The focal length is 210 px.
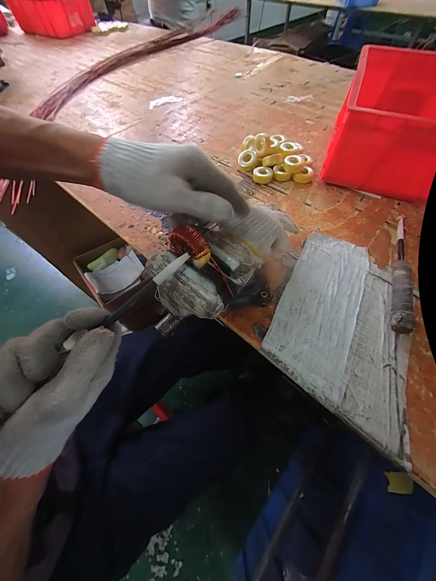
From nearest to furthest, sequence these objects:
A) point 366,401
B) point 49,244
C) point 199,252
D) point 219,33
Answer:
point 199,252 → point 366,401 → point 49,244 → point 219,33

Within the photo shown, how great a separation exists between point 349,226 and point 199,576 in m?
1.239

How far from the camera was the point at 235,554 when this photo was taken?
2.455 feet

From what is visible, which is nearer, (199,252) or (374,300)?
(199,252)

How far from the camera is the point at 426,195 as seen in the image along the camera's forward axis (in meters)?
0.440

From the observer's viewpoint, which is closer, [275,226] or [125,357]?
[275,226]

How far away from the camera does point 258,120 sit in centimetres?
69.2

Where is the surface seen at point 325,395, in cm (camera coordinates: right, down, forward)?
(14.6, 14.2, 28.0)

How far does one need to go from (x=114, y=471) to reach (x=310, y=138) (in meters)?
0.937

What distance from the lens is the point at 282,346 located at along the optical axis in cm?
31.5

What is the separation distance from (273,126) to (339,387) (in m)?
0.766

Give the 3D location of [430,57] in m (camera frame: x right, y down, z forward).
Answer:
(0.544, -0.598, 0.528)

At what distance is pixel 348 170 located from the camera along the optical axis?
1.534 feet

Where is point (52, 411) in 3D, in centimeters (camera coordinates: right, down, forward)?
(-12.7, 9.3, 15.8)

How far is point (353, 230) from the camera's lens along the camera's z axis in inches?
17.12

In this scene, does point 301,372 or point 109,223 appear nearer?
point 301,372

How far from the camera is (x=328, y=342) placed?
0.315 metres

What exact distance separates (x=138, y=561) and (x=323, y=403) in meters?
1.066

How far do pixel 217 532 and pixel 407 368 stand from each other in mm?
966

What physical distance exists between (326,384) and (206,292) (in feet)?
0.712

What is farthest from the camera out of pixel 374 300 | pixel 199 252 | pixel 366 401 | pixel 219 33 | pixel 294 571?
pixel 219 33

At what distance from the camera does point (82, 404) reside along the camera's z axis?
7.03 inches

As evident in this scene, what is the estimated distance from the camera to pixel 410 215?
454 millimetres
